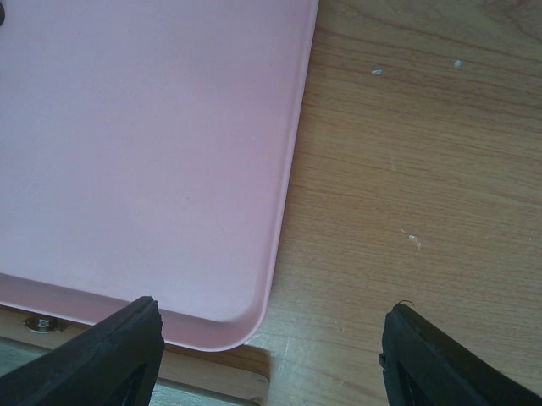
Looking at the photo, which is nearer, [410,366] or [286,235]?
[410,366]

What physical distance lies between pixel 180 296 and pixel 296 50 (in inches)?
5.73

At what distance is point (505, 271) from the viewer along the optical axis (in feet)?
0.540

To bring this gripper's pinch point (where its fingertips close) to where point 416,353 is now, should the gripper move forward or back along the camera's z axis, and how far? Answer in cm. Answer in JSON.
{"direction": "back", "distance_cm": 2.3}

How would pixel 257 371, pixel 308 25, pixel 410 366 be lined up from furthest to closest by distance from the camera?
pixel 257 371 > pixel 308 25 > pixel 410 366

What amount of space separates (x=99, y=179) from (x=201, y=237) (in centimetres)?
6.5

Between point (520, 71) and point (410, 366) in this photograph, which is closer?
point (410, 366)

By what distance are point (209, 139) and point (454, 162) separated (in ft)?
0.398

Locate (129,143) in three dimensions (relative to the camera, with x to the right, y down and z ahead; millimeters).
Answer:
(-76, -32, 177)

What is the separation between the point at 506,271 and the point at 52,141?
0.250 m

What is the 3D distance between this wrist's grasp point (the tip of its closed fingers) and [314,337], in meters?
0.102

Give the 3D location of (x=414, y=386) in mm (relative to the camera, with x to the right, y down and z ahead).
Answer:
(34, 43, 77)

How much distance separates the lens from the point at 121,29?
0.167 m

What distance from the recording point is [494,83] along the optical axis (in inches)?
5.90

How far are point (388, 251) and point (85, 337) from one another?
0.471 feet

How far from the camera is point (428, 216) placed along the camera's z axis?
0.165 m

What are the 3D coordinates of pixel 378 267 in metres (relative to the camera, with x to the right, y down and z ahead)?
(0.056, 0.034, 0.173)

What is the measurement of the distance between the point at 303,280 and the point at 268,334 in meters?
0.039

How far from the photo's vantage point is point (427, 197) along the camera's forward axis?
0.536 feet

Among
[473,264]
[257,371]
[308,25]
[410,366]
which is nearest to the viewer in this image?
[410,366]

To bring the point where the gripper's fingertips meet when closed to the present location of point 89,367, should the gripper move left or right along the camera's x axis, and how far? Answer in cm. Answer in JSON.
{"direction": "left", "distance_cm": 3.4}

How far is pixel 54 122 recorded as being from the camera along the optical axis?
0.593 ft

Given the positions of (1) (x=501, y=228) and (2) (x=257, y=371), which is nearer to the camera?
(1) (x=501, y=228)

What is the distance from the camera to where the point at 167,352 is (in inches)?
7.86

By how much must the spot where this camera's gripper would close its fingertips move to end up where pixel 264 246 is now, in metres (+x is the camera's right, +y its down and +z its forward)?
(-0.005, -0.010, 0.082)

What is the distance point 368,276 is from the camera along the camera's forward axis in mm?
175

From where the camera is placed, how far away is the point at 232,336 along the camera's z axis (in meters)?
0.181
